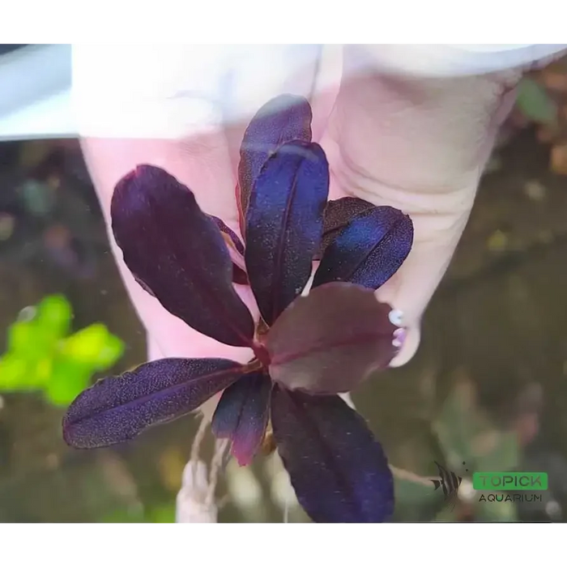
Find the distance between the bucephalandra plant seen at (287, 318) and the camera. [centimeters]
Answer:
18.4 cm
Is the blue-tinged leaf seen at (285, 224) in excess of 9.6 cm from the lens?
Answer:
yep
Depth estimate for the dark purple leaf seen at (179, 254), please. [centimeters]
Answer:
18.9 cm
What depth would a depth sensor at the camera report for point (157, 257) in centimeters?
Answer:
18.8 cm
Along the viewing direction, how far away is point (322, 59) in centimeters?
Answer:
24.8 cm
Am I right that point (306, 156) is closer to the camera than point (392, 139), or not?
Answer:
yep
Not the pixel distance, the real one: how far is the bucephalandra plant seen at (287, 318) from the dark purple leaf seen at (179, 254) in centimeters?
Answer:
2.6 cm
